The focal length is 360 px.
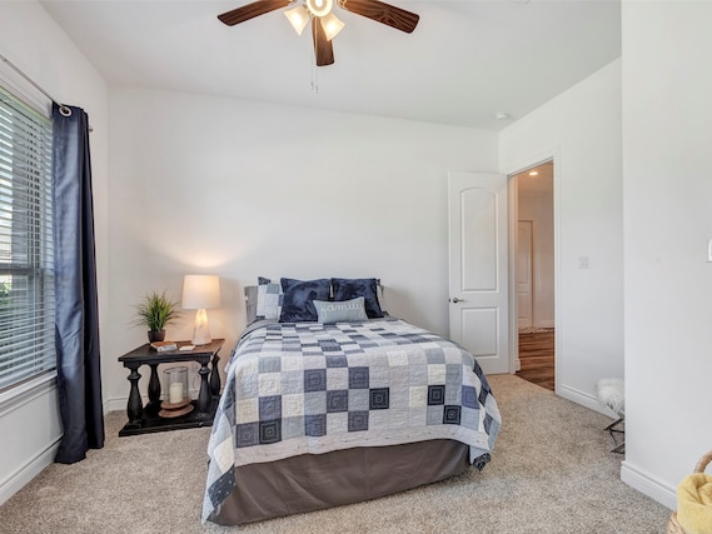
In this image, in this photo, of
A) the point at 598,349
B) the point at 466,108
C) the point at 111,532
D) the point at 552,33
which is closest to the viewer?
the point at 111,532

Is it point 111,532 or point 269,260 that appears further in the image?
point 269,260

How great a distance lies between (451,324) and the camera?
3.72 m

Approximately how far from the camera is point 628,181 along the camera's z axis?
73.8 inches

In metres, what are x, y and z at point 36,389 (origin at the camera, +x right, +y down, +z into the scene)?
(-1.81, 0.70, 2.11)

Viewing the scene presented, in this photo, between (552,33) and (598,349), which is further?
(598,349)

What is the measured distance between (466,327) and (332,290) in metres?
1.52

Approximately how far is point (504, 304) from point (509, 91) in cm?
210

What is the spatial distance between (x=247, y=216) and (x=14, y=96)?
1.69 m

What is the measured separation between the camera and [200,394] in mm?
2800

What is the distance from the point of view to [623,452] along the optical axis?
2.18 m

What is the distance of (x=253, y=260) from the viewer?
3.41 m

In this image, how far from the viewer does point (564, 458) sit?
6.99 feet

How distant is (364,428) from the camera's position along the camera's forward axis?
1776 mm

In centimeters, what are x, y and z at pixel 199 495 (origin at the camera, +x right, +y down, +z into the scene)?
(-79, 116, 185)

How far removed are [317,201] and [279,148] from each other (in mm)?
620

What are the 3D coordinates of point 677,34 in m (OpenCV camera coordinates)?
(1.51, -1.09, 1.63)

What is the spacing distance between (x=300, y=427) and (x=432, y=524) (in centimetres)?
73

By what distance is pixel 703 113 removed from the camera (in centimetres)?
154

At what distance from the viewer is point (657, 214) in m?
1.73

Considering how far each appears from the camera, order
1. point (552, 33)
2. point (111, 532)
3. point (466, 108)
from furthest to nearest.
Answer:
1. point (466, 108)
2. point (552, 33)
3. point (111, 532)

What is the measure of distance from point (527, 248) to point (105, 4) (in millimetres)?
6603

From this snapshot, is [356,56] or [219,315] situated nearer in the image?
[356,56]
